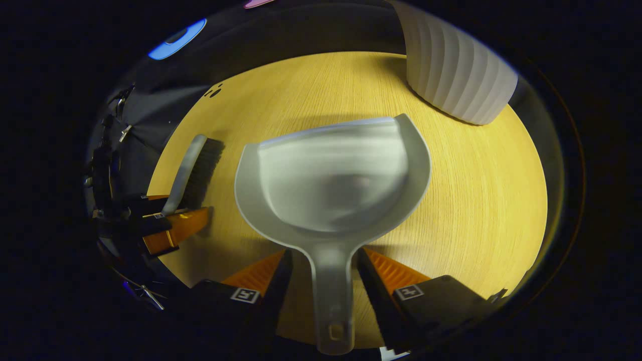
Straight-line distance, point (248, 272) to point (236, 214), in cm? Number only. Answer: 11.6
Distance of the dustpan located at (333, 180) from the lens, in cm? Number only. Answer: 16.7
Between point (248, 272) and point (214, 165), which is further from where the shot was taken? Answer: point (214, 165)
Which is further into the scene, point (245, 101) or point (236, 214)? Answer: point (245, 101)
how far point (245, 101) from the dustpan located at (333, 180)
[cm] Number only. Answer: 30.0
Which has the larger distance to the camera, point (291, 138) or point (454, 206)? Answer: point (291, 138)
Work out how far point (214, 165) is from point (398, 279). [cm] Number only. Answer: 29.6
